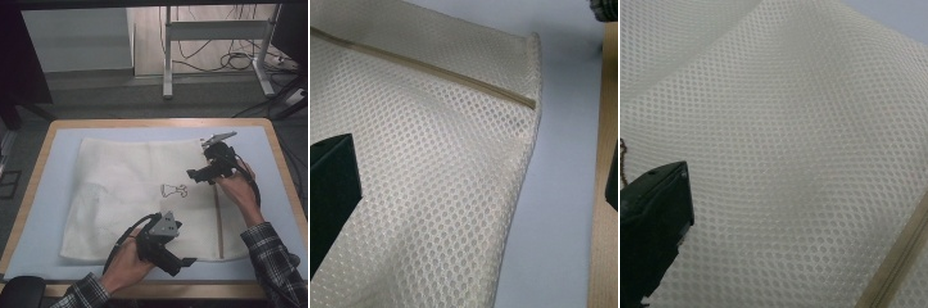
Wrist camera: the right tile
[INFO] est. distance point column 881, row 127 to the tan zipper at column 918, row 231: 6 cm
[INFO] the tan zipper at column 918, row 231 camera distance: 13 cm
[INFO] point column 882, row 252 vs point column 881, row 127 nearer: point column 882, row 252
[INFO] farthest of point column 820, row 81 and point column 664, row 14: point column 664, row 14
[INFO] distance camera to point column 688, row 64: 19 cm
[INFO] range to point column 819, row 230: 13 cm
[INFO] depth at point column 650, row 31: 20 cm
